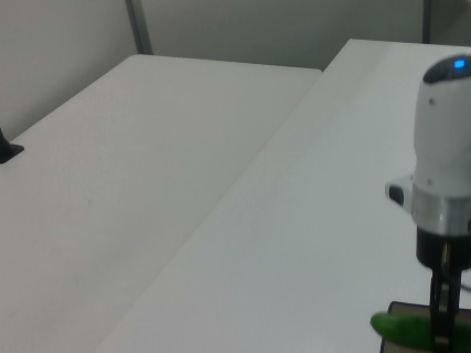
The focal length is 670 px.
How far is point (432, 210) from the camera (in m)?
0.728
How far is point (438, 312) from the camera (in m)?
0.762
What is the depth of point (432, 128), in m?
0.686
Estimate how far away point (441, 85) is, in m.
0.668
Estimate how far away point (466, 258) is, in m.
0.760
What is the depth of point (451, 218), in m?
0.725
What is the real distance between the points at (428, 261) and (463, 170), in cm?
12.6
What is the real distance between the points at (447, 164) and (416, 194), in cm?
6.0
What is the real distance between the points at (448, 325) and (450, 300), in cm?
3.2
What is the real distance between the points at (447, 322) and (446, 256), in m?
0.078
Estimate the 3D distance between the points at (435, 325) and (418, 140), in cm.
22.1
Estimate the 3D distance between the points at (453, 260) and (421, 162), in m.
0.121
